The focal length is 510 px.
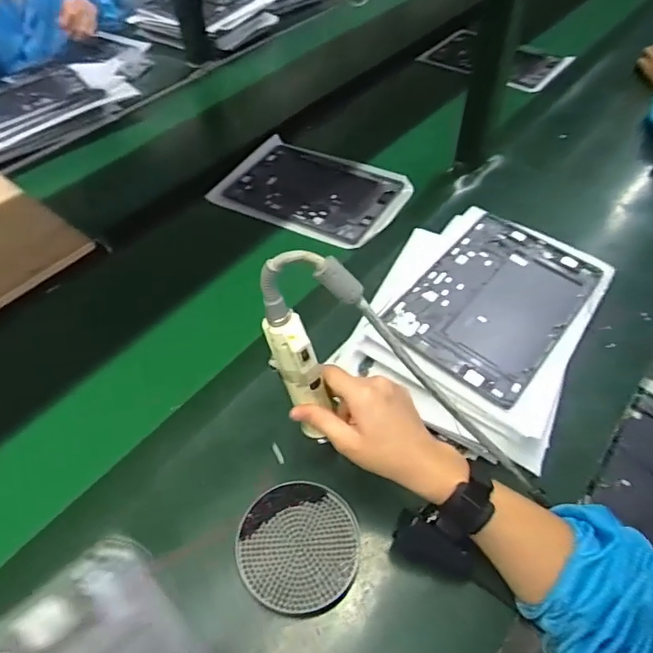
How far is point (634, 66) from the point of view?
0.96 m

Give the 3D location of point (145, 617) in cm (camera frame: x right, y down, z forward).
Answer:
(-7.8, 12.6, 22.0)

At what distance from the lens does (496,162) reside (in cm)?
80.3

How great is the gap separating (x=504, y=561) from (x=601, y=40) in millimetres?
1126

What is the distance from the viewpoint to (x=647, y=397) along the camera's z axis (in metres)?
0.79

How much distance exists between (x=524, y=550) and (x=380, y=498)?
0.14m

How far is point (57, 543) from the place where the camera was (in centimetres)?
48.2

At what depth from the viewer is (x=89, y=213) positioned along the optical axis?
87.5cm

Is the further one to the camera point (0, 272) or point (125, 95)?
point (125, 95)

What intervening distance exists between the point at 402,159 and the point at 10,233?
2.472 ft

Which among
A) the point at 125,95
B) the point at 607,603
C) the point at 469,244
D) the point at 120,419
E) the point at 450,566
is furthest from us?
the point at 125,95

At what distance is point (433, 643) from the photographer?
0.41 meters

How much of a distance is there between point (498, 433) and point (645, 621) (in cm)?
18.5

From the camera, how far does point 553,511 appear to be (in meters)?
0.47

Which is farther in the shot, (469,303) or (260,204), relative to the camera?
(260,204)

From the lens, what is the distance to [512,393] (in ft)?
1.70

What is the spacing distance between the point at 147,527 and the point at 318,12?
50.49 inches

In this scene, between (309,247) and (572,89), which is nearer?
(309,247)

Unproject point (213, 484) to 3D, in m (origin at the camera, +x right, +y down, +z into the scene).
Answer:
(-0.116, 0.162, 0.521)

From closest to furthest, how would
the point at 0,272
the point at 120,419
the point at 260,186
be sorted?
the point at 120,419 < the point at 0,272 < the point at 260,186

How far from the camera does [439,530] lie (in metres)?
0.45

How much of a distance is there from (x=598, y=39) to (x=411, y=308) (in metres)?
0.93

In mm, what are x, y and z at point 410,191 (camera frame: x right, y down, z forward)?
(132, -212, 798)
